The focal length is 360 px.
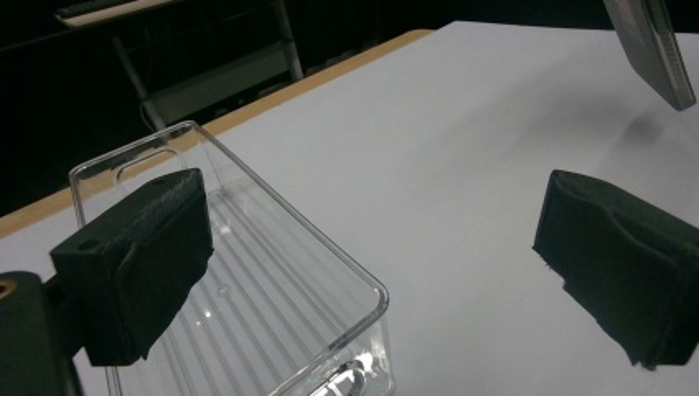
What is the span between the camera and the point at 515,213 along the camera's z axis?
10.22 inches

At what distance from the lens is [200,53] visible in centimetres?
191.8

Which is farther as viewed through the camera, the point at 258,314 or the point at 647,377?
the point at 258,314

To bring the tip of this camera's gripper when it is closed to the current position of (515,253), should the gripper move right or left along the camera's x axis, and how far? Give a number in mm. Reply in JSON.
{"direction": "right", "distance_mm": 98}

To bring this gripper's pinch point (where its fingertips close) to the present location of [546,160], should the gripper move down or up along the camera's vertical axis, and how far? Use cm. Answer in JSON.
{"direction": "up", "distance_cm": 3.8}

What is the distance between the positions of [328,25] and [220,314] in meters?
2.517

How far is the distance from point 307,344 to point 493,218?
0.514ft

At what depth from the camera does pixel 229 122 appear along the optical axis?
1.693 ft

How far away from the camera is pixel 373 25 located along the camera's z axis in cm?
263.9

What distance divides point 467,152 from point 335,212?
137 millimetres

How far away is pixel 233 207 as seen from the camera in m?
0.314

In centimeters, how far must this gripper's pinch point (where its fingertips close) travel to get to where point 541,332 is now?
13.6

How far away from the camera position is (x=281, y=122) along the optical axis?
1.461ft

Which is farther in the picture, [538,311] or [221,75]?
[221,75]

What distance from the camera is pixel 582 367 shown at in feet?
0.563

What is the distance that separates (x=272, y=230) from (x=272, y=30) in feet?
7.081

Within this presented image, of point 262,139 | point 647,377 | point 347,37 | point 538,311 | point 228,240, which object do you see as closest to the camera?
point 647,377

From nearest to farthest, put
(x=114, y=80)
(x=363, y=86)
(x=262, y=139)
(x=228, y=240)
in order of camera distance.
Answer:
(x=228, y=240)
(x=262, y=139)
(x=363, y=86)
(x=114, y=80)

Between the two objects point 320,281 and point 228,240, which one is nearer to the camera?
point 320,281

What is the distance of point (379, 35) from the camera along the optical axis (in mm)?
1540

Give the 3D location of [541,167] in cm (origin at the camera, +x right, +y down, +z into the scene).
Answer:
(16.1, -2.5, 29.5)

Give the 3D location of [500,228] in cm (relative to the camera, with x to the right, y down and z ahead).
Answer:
(10.8, 2.2, 25.0)

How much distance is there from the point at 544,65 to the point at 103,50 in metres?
1.750

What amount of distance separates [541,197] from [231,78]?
69.37 inches

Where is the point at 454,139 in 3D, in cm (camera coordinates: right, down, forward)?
(10.6, -5.7, 35.3)

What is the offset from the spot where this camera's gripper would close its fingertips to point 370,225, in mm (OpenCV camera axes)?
(7, 15, 163)

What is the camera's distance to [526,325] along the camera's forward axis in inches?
7.56
